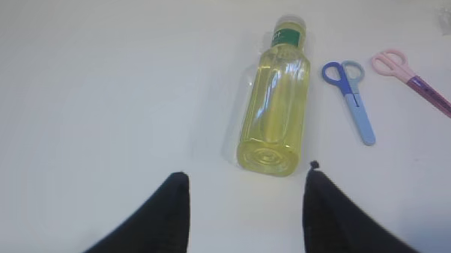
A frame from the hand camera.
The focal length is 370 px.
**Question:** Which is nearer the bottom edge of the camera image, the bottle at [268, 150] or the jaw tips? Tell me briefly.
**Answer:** The jaw tips are nearer the bottom of the camera image than the bottle at [268, 150].

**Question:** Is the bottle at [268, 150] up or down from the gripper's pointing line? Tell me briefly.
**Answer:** It's down.

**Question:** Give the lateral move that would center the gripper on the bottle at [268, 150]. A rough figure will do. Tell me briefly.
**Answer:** It comes to 23 mm to the right.

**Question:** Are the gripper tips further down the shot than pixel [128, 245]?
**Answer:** No.

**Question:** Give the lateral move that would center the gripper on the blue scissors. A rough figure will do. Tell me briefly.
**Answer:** It comes to 127 mm to the right.

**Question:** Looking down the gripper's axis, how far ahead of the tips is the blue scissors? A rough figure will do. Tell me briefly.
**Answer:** 335 mm in the pointing direction.

